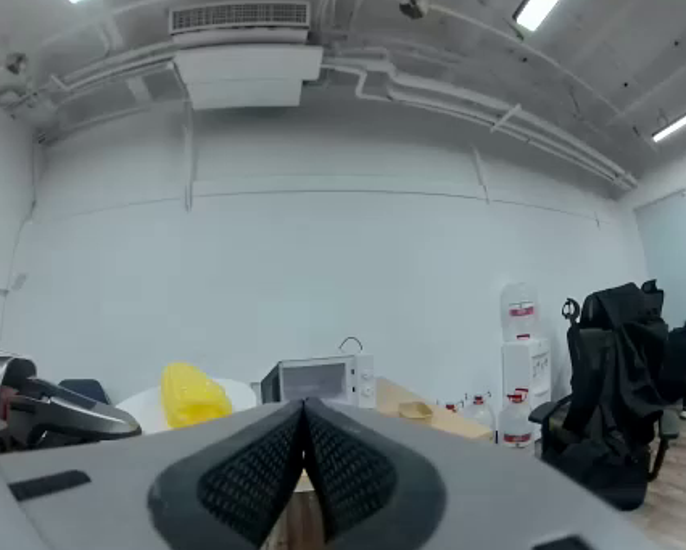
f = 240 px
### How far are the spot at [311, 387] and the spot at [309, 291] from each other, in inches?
25.1 inches

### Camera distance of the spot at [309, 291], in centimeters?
149.2 centimeters

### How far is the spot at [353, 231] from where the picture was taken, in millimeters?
1635 millimeters

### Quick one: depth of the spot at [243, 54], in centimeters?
106.1 centimeters

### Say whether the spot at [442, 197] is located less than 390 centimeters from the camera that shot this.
yes

